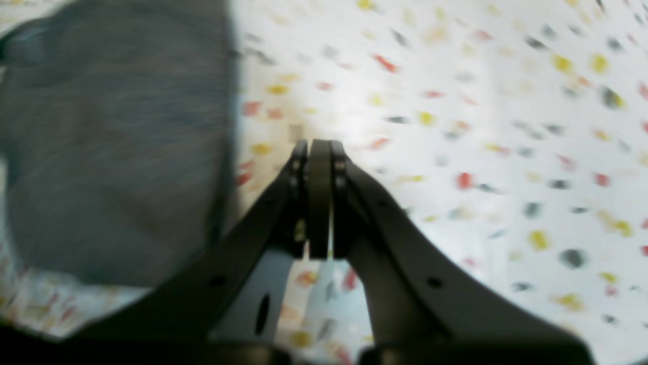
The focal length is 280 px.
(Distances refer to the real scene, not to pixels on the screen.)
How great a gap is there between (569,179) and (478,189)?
57 mm

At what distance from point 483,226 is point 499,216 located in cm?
1.2

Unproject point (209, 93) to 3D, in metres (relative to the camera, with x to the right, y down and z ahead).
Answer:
(-0.092, -0.072, 0.222)

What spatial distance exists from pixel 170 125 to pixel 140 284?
0.134 metres

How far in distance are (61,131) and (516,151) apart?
0.359 meters

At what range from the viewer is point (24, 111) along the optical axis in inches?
9.31

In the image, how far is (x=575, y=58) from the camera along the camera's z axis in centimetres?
18.1

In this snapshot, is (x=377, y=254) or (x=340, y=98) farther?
(x=340, y=98)

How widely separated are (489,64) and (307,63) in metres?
0.128

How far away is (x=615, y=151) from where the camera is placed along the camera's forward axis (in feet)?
0.582

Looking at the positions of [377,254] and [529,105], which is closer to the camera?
[377,254]

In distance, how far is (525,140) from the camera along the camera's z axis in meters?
0.186

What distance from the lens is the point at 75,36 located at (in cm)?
23.6

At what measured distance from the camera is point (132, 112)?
230mm

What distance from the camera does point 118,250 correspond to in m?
0.230

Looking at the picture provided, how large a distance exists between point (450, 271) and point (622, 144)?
8.16 inches

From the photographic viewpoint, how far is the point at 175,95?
226 millimetres

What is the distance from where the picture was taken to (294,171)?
97 mm

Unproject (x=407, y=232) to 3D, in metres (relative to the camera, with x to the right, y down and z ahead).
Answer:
(0.022, 0.013, 0.072)

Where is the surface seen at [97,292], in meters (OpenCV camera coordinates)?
(-0.193, 0.093, 0.233)
